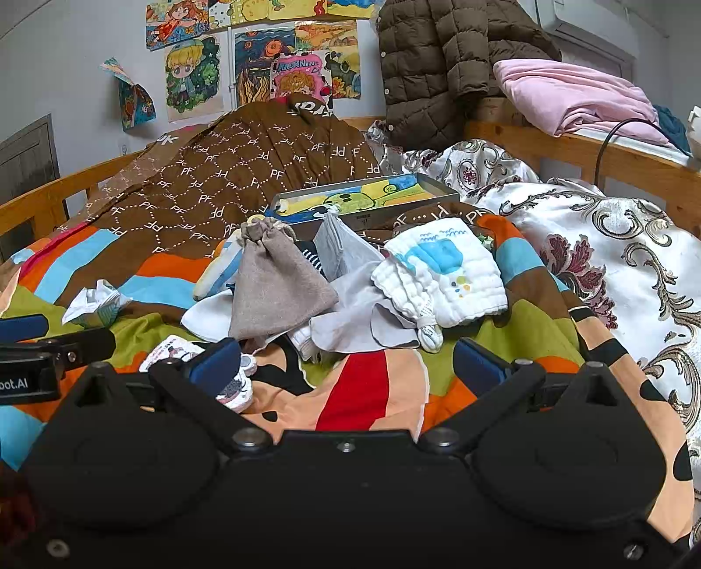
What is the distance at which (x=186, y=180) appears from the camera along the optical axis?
28.94 inches

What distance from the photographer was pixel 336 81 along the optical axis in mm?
1158

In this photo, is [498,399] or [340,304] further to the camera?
[340,304]

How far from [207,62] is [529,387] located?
1447mm

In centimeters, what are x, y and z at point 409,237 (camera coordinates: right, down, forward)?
(5.5, -4.2, 33.2)

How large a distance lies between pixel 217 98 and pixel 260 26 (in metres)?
0.36

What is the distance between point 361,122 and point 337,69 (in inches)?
9.91

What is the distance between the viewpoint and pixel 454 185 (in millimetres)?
715

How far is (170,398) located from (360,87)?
1387mm

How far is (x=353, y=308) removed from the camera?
310 millimetres

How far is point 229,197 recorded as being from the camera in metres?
0.72

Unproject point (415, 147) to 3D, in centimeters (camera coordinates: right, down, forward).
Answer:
(17.8, -39.2, 91.0)

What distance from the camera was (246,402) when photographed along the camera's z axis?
0.23 m

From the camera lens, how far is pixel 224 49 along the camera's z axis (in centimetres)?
99.9

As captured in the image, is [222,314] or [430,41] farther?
[430,41]

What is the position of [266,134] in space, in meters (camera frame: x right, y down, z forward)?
(-0.272, -0.436, 0.895)

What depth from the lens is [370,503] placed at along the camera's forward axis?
41mm

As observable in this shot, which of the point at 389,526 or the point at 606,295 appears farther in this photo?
the point at 606,295

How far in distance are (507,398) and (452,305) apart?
0.756ft

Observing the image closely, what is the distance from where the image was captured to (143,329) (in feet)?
0.92

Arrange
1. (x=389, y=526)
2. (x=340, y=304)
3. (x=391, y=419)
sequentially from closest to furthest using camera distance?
(x=389, y=526) → (x=391, y=419) → (x=340, y=304)

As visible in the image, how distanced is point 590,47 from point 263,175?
1.91 m

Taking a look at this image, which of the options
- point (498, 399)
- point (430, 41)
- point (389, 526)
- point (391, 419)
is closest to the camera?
point (389, 526)
